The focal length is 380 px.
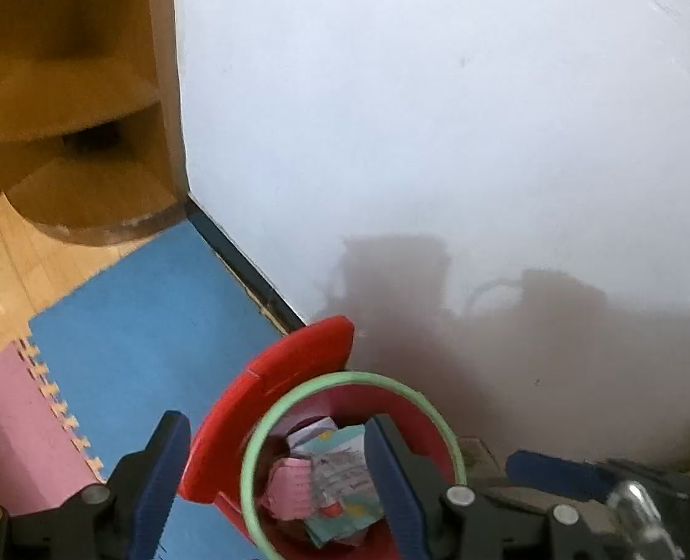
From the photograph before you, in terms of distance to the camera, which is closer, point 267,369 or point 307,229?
point 267,369

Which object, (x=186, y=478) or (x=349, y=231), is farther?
(x=349, y=231)

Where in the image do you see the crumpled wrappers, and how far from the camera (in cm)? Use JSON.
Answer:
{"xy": [333, 493], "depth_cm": 45.7}

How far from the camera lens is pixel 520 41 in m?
0.222

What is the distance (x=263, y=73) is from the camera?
1.455 ft

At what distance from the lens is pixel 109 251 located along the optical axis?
0.893m

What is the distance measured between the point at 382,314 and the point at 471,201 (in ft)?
0.895

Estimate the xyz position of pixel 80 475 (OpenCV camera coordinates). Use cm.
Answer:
(-59.6, 44.5, 63.3)

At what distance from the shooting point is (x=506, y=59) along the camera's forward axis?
0.790ft

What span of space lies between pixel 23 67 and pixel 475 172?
96.1cm

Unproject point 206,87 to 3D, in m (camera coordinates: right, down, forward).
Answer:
(-0.216, -0.329, 0.549)

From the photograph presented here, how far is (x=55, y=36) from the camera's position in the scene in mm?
545

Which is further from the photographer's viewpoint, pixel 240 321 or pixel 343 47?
pixel 240 321

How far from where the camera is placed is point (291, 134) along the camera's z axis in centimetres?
48.6

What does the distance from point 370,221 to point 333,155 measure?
96 millimetres

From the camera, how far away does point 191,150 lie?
73.0 cm

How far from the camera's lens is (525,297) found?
14.09 inches

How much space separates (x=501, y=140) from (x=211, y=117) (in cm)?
50.1

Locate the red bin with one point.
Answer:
(438, 460)
